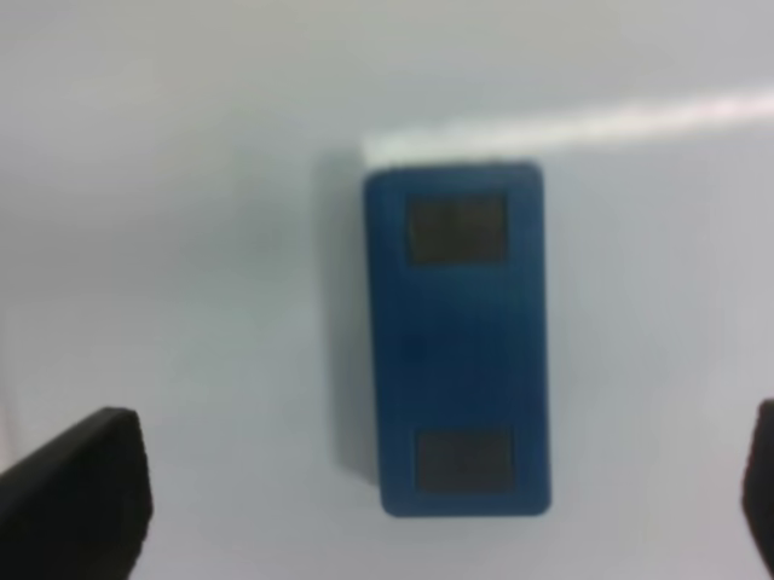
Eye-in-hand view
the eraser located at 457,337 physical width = 4.9 cm
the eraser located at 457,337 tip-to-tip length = 10.1 cm
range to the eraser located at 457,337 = 20.6 cm
